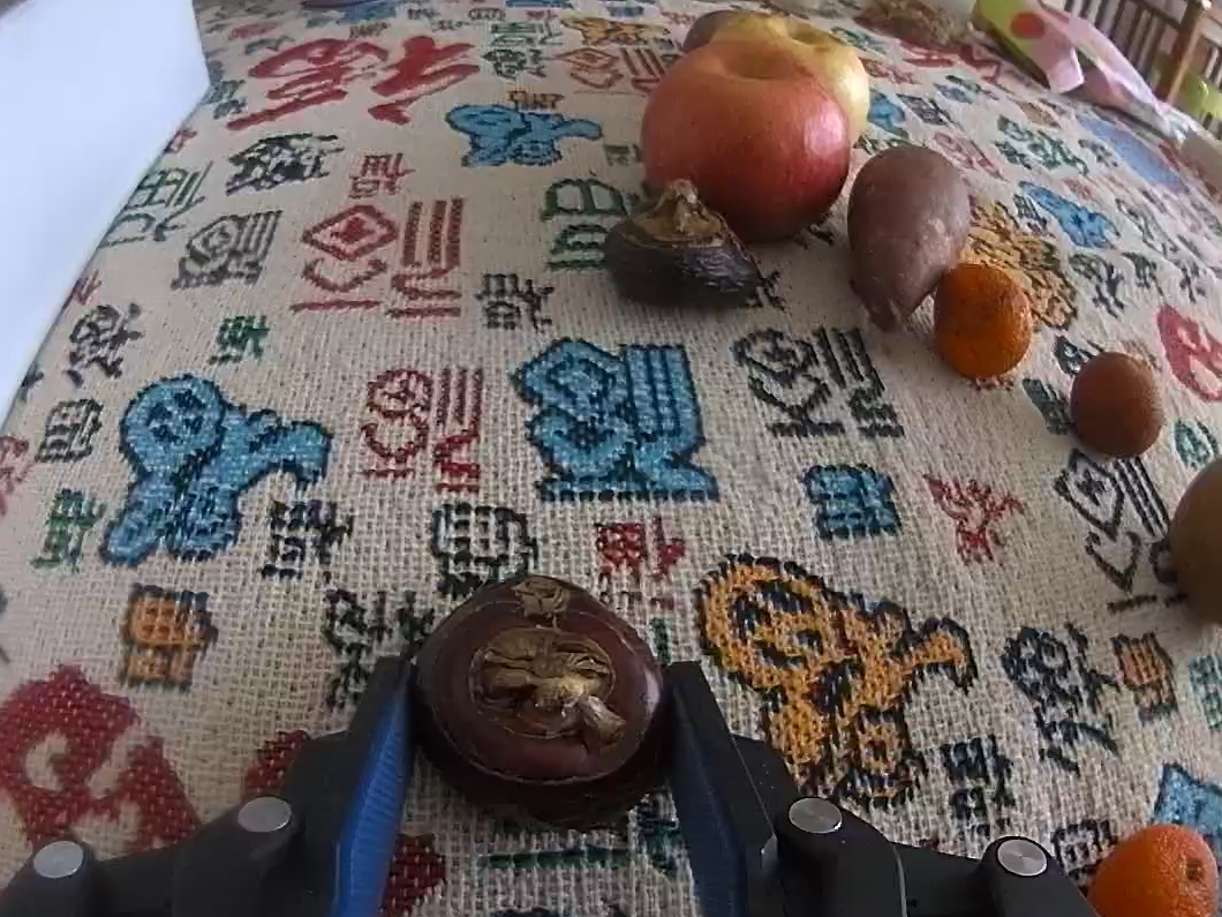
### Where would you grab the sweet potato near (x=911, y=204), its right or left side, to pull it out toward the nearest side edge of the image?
right

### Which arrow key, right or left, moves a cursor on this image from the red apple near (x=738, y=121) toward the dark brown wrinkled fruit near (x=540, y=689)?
left

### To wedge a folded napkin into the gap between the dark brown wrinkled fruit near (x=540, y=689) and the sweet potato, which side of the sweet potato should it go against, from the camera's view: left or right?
left

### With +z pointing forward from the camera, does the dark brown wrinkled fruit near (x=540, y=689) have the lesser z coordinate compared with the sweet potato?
yes

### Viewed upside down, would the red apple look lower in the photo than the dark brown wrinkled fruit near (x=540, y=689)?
yes

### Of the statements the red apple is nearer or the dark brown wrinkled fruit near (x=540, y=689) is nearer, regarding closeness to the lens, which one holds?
the dark brown wrinkled fruit is nearer

